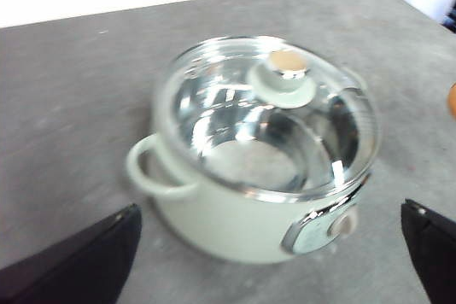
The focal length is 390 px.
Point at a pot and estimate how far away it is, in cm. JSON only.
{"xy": [249, 187], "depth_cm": 33.5}
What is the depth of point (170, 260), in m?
0.416
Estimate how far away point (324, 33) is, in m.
0.817
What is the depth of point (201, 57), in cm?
44.1
